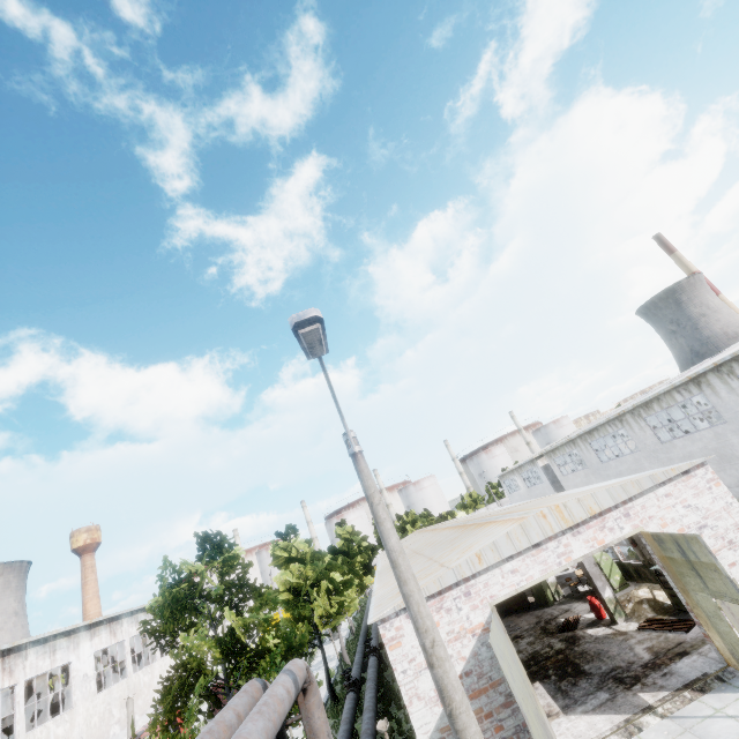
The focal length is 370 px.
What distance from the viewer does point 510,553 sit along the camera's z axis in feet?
38.7

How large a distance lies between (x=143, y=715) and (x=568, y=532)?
36.7 meters

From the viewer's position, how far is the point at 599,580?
16.3 m

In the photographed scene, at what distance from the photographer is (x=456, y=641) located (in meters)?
11.1

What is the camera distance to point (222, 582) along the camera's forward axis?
11.0 m

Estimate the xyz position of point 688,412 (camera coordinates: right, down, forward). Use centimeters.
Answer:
(5595, 759, 6475)

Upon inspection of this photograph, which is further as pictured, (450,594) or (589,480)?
(589,480)

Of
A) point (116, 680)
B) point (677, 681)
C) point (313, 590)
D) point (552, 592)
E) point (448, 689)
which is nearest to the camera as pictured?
point (448, 689)

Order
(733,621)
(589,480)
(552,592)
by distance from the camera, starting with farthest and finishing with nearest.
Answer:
(589,480)
(552,592)
(733,621)

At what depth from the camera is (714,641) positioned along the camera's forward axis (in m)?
10.9

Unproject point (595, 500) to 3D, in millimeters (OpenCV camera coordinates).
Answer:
(7560, 4389, 12375)

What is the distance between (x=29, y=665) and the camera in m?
22.2

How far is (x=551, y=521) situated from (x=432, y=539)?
1466 centimetres

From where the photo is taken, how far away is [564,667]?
14344 millimetres

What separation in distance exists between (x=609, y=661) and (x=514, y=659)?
631cm

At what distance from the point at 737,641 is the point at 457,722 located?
10164 mm

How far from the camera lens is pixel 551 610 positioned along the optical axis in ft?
66.7

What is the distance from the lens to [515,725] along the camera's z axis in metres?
10.3

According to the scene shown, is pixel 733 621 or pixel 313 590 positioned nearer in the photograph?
pixel 733 621

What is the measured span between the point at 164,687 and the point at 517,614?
2000 cm

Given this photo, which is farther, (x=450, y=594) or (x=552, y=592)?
(x=552, y=592)

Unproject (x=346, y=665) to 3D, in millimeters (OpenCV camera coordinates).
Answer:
(-1595, 20978, 26172)

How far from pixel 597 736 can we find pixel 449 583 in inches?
213
